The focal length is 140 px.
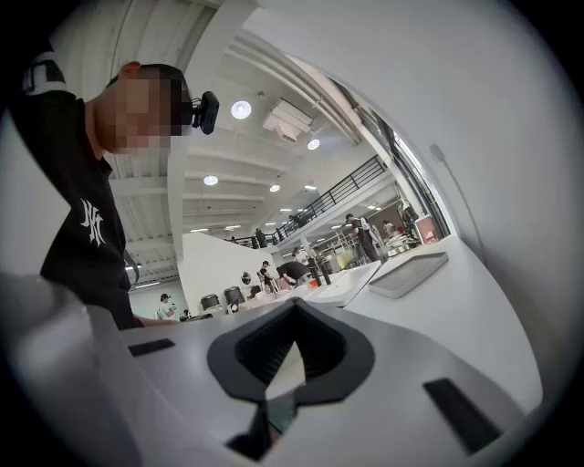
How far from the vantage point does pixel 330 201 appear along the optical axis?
5.555 m

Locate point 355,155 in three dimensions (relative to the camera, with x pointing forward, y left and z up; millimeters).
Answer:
(4707, -2423, 3121)

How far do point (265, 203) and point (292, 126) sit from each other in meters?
3.930

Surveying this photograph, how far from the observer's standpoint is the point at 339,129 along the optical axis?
3786 mm

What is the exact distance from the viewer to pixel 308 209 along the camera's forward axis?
6.201 m

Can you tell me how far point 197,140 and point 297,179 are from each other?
13.342 feet

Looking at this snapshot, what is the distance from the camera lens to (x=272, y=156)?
4.654m

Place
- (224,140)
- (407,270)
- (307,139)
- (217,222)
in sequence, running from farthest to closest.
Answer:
(217,222), (307,139), (224,140), (407,270)

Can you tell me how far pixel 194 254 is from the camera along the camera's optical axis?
3.812 meters

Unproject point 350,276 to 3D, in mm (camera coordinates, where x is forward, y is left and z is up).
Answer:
(1033, -458, -343)

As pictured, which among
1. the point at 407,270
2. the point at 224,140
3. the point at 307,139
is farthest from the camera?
the point at 307,139

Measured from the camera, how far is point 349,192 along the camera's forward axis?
5075 mm

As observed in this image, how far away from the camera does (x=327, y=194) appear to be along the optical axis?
558.9cm

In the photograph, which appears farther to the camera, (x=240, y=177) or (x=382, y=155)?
(x=240, y=177)

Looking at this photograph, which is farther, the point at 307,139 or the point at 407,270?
the point at 307,139

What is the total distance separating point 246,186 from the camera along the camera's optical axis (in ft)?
18.082

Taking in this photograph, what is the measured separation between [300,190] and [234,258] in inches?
156.33

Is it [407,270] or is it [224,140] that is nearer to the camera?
[407,270]

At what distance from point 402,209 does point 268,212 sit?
5.671 meters

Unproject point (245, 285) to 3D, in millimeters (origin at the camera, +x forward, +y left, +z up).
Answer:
(4660, 1748, -1878)

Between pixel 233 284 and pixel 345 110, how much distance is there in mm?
6623

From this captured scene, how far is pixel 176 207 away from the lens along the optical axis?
153.9cm

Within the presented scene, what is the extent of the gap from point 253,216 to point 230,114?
16.488 ft
